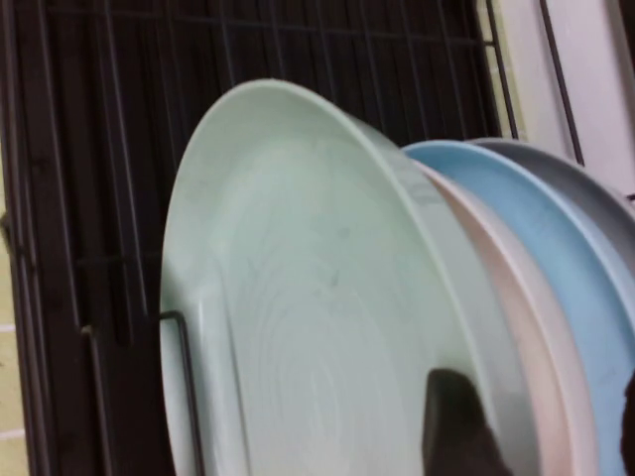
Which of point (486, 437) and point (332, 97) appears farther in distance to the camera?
point (332, 97)

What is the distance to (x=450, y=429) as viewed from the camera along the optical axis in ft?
0.302

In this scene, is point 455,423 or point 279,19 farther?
point 279,19

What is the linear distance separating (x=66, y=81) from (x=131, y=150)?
0.043 m

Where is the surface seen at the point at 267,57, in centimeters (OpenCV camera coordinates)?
(-2.3, -10.7, 33.8)

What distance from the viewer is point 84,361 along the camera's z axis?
0.923 feet

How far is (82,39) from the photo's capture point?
299mm

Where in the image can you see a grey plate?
[585,189]

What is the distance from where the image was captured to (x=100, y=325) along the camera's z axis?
287 millimetres

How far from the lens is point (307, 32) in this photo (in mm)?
350

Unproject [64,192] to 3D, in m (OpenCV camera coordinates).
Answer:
(-0.116, -0.025, 0.286)

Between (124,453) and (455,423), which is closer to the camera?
(455,423)

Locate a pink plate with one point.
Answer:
(516, 328)

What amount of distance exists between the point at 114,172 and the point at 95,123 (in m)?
0.025

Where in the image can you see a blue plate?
(556,249)

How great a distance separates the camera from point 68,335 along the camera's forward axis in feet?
0.919

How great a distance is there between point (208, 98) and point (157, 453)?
7.22 inches

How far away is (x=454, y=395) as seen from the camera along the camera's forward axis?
0.102 m

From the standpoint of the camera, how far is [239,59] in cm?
33.1
